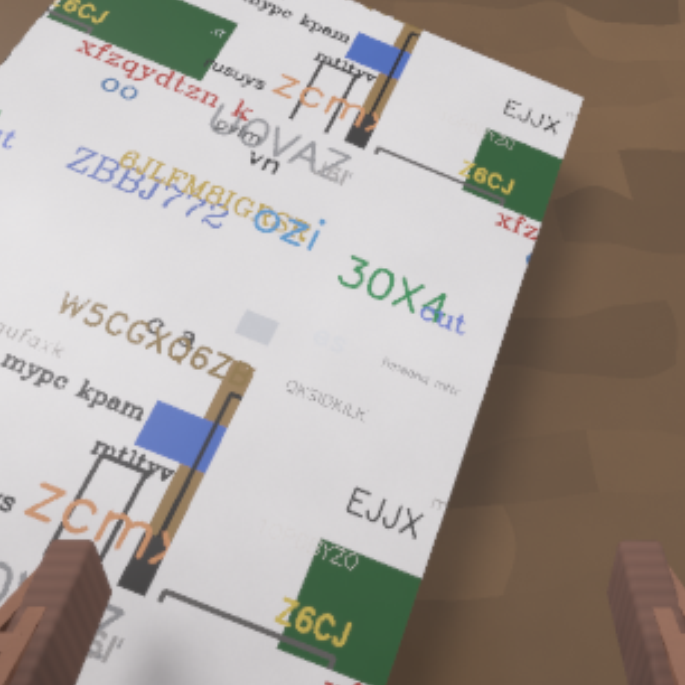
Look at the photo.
I want to know how far the book at x=175, y=390 is from the camera. 16.2 cm
The surface at x=249, y=468 and the surface at x=610, y=236: which of them is farther from the lens? the surface at x=610, y=236
What is the distance between the camera and the surface at x=370, y=66? 19.7 cm
How far is the surface at x=426, y=574 from where the picture was taken? 17.9 cm
What depth would a depth sensor at the camera report for the surface at x=372, y=137? 18.9 cm
What's the depth to the surface at x=256, y=363? 16.5 cm
